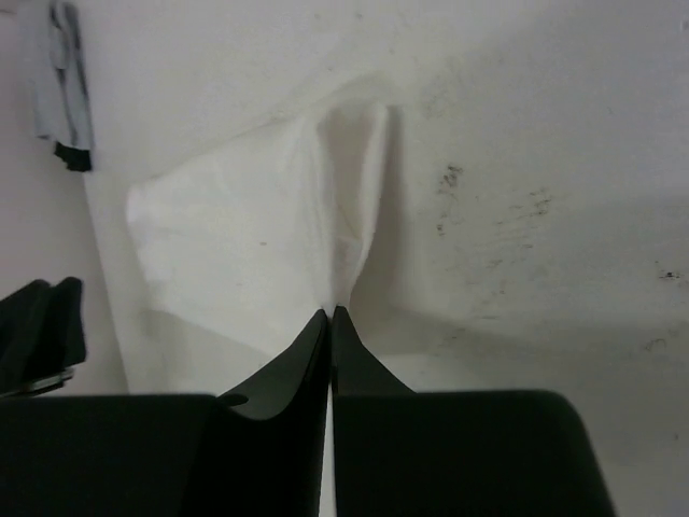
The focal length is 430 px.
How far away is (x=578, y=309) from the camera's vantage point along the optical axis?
0.389 feet

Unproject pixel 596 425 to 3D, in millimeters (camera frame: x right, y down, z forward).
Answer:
(72, 47, 120)

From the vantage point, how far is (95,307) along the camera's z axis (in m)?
0.751

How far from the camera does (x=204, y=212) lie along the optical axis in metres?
0.299

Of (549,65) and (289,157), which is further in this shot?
(289,157)

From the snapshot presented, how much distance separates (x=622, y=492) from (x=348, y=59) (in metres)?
0.175

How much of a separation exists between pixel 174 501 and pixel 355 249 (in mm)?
150

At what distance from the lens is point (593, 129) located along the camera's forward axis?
0.353 ft

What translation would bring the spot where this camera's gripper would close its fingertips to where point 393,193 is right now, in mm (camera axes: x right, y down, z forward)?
(23, -46, 16)

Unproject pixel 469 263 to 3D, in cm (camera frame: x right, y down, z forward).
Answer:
(4.2, 0.0, 14.4)

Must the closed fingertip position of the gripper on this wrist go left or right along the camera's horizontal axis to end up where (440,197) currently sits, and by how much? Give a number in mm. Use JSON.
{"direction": "right", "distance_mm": 38}

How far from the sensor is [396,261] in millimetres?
170

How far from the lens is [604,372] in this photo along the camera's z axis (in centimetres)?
11.6

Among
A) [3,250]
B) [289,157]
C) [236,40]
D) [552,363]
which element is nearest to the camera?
[552,363]

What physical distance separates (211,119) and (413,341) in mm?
203

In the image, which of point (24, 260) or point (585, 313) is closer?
point (585, 313)

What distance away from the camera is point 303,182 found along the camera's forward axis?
20.4 centimetres

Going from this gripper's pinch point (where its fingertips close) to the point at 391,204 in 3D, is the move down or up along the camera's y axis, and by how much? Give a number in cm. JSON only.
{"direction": "up", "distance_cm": 4.2}

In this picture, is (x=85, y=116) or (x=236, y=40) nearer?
(x=236, y=40)

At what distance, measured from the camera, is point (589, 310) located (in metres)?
0.117

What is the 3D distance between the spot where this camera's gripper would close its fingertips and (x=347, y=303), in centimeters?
2.7

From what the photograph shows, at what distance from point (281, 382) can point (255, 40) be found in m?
0.200

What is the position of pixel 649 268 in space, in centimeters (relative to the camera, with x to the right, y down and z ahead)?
(7.5, 0.2, 10.4)

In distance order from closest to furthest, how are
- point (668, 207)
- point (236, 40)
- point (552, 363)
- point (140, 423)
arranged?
point (140, 423) < point (668, 207) < point (552, 363) < point (236, 40)

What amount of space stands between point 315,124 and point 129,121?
1.086 feet

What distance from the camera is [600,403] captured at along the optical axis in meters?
0.119

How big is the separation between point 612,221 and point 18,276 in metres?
0.838
